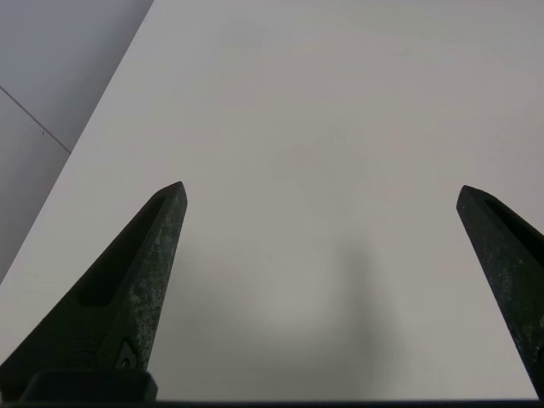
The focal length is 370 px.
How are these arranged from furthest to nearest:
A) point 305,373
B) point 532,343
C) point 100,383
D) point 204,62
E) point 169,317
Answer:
point 204,62 > point 169,317 > point 305,373 > point 532,343 > point 100,383

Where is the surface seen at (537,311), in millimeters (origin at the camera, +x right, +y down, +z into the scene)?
(60, 24, 78)

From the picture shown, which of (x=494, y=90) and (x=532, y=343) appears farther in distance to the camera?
(x=494, y=90)

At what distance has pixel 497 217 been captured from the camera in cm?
9.8

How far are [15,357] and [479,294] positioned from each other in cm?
18.6

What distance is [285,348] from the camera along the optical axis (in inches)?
7.30

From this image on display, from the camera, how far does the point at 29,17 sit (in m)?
0.313

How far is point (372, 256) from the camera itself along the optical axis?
201mm

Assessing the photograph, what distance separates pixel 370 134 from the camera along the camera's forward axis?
9.83 inches

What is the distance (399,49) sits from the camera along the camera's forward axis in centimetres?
29.1

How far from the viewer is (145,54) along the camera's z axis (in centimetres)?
37.7

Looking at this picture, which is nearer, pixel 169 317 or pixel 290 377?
pixel 290 377

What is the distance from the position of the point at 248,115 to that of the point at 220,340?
17.0 cm

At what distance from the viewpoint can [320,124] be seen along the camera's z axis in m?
0.265

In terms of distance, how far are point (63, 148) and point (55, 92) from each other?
4.9 cm

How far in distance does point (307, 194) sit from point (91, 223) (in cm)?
15.4

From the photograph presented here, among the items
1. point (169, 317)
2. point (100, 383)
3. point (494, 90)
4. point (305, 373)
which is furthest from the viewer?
point (494, 90)

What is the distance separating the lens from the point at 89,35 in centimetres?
37.4

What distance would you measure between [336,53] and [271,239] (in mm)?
180

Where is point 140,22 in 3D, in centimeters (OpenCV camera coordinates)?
(-15.6, -21.6, 44.3)

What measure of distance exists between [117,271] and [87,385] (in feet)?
0.104

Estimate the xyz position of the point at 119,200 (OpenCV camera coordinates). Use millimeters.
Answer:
(-110, -2, 270)

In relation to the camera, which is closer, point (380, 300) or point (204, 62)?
point (380, 300)
